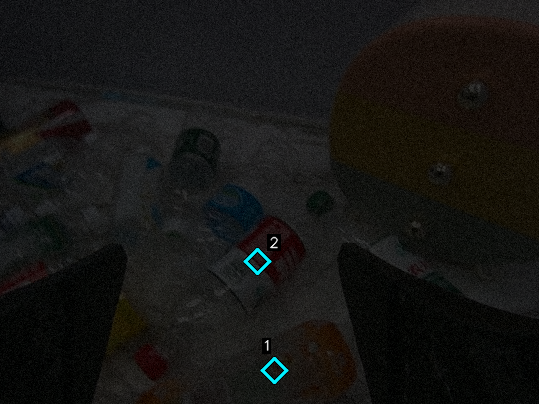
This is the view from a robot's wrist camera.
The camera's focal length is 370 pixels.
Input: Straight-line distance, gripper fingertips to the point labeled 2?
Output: 21.1 cm
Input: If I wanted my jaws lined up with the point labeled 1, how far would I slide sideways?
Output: right 2.9 cm
